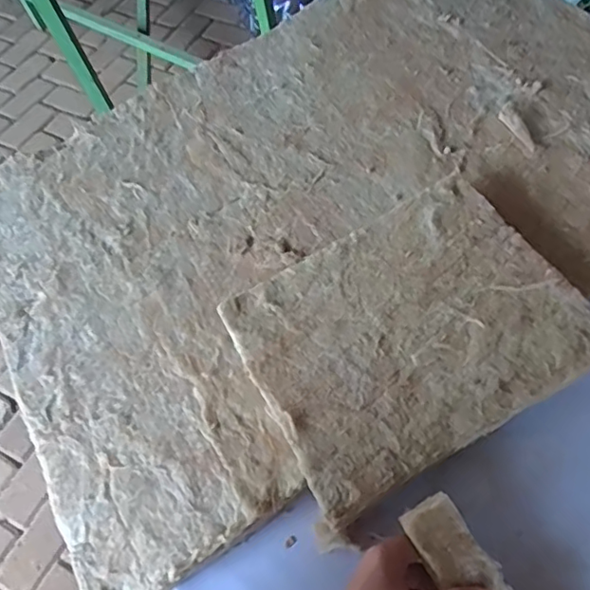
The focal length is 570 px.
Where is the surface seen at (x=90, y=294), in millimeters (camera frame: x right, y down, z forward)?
(-206, -1, 604)

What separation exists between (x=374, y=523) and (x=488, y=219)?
11.57 inches

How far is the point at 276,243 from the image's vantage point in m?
0.59

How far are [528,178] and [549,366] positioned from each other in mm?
225

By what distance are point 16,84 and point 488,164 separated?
82.40 inches

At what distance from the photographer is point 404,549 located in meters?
0.42

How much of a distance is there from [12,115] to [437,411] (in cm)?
211.0

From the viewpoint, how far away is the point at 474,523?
45.6cm

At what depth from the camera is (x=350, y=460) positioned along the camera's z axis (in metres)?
0.45

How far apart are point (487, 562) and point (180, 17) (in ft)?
8.41

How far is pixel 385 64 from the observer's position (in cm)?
70.7

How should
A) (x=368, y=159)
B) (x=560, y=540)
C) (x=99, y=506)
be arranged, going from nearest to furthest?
(x=560, y=540), (x=99, y=506), (x=368, y=159)

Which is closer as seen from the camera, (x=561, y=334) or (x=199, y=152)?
(x=561, y=334)

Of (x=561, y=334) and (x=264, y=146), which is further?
(x=264, y=146)

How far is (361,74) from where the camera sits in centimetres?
70.4

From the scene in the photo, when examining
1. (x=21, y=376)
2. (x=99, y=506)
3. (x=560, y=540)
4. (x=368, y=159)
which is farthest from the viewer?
(x=368, y=159)

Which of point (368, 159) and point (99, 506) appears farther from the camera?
point (368, 159)

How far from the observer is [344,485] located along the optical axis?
1.465 feet

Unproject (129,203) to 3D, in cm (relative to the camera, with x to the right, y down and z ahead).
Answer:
(-18.4, -10.3, 65.9)

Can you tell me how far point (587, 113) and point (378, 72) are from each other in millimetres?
254

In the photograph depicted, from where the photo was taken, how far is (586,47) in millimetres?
675

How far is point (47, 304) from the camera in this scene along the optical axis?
0.60m

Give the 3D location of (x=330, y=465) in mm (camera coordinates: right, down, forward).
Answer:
(29, 135, 453)
